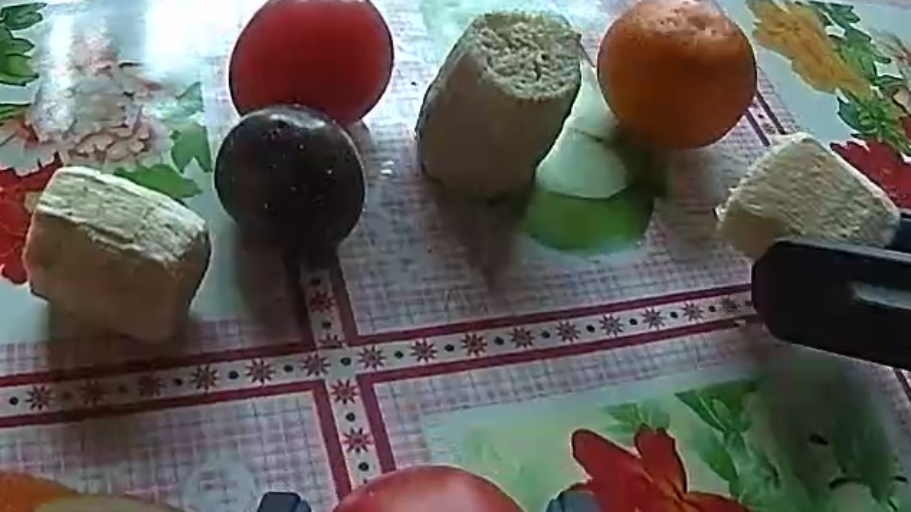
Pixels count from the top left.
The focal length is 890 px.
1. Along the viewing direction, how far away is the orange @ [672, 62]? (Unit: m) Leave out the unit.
0.181
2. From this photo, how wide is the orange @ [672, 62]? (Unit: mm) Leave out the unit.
35
